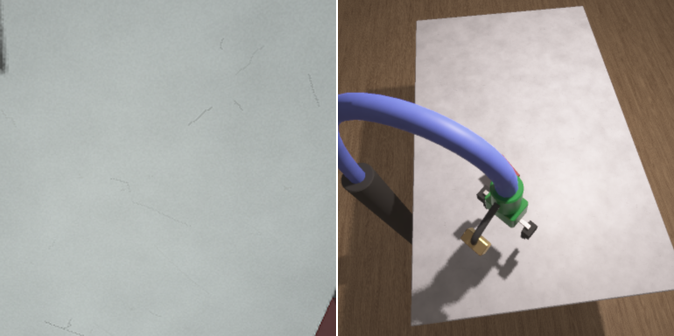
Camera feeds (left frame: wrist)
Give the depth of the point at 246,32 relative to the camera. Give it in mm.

191 mm

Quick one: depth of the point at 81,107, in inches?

7.9 in

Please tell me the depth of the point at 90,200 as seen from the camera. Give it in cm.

21.8 cm

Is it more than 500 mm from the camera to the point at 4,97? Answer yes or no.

no

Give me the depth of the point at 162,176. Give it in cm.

21.5 cm

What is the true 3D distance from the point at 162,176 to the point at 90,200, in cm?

2.6 cm

